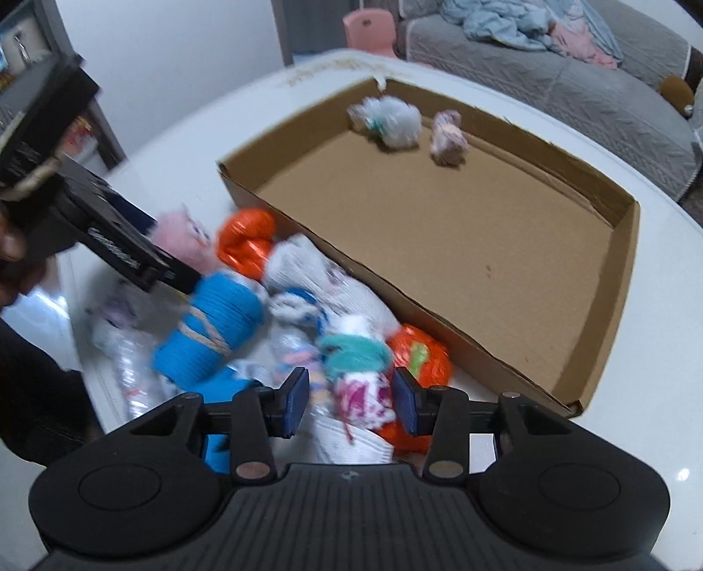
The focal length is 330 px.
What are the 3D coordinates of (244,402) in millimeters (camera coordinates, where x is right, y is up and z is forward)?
(-30, -29, 84)

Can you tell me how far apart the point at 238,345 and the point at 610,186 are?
0.340m

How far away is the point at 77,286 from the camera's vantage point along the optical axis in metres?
0.259

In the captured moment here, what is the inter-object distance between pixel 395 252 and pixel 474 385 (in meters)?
0.112

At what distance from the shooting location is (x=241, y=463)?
0.058m

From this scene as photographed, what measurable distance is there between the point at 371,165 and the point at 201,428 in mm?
272

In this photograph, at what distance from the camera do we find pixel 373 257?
0.237 meters

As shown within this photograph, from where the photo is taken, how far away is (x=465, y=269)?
23.1cm

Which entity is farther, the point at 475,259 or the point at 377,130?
the point at 377,130

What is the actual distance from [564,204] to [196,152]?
1.409 ft

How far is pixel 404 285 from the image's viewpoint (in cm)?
22.4

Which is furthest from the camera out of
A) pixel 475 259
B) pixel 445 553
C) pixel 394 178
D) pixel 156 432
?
pixel 394 178

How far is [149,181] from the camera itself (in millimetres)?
336

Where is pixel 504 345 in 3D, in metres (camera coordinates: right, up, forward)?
(0.102, -0.031, 0.199)

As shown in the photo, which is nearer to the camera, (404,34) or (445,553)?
(445,553)

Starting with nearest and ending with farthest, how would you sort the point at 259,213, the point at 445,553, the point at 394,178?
1. the point at 445,553
2. the point at 259,213
3. the point at 394,178

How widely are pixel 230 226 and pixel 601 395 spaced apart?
285 mm

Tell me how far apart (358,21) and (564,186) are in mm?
984

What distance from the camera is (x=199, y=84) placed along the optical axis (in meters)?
0.996

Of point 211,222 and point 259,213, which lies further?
point 211,222

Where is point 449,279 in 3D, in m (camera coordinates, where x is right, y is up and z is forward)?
(0.070, 0.014, 0.227)

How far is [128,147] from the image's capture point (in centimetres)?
93.3

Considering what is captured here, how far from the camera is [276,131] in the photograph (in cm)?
24.9
